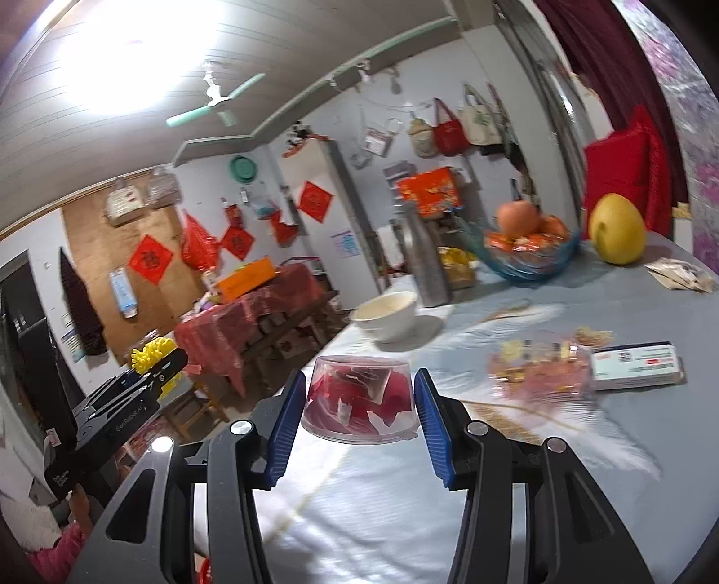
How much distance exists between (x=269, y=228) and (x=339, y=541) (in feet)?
10.038

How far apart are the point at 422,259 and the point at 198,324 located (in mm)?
1469

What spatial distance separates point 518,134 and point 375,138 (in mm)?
1263

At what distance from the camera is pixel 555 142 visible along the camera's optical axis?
4.535ft

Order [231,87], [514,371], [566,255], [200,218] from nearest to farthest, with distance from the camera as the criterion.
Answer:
[514,371], [566,255], [231,87], [200,218]

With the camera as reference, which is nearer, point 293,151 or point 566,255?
point 566,255

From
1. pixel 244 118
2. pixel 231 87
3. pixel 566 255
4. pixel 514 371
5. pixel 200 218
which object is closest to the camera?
pixel 514 371

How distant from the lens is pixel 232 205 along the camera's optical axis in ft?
7.992

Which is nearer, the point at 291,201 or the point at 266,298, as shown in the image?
the point at 266,298

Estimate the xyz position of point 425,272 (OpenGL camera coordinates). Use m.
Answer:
(0.116, 0.058, -0.493)

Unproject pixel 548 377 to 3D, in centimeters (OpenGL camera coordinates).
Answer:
(16.9, -6.6, -20.4)

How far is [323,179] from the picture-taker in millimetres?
2270

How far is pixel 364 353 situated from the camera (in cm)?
43.4

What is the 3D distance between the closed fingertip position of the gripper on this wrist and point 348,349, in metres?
0.343

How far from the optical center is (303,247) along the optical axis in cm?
298.2

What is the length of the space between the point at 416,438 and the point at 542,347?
0.510ft

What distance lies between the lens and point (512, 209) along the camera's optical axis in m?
0.411

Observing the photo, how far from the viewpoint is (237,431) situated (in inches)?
2.75

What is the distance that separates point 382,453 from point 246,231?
2809 mm

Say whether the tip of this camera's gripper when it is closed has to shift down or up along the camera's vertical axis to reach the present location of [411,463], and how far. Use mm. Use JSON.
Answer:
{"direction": "down", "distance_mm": 99}

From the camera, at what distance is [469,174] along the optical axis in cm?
194.2

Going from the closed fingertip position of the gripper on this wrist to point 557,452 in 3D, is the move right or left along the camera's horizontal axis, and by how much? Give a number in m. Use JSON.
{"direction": "right", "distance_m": 0.056}

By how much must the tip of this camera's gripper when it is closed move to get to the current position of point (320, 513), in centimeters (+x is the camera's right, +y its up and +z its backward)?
(-3.6, -13.8, -5.2)

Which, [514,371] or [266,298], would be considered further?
[266,298]

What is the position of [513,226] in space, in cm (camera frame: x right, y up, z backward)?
(26.4, 13.7, -41.5)

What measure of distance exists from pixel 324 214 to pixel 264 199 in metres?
0.892

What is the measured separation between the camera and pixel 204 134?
177.2 centimetres
